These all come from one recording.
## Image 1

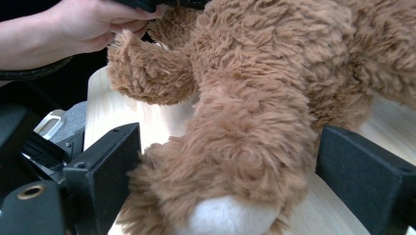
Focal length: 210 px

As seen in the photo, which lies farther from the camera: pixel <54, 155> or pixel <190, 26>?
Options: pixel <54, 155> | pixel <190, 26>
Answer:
pixel <54, 155>
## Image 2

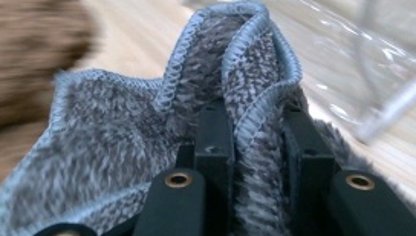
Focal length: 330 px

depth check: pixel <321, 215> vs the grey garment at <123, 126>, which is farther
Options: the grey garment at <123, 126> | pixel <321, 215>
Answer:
the grey garment at <123, 126>
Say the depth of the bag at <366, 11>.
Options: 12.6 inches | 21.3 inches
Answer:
12.6 inches
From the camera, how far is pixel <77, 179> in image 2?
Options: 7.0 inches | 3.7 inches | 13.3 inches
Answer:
3.7 inches
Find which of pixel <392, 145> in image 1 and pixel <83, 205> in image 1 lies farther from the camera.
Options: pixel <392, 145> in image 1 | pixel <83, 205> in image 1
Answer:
pixel <392, 145> in image 1
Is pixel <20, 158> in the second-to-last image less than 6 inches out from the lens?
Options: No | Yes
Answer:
No
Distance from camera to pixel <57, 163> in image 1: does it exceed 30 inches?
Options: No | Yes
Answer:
Yes
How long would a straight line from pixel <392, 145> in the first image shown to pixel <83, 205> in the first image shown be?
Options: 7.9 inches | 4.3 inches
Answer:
7.9 inches
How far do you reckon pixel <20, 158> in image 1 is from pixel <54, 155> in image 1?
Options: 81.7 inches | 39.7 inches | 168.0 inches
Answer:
39.7 inches
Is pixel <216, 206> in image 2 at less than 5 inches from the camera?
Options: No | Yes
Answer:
Yes
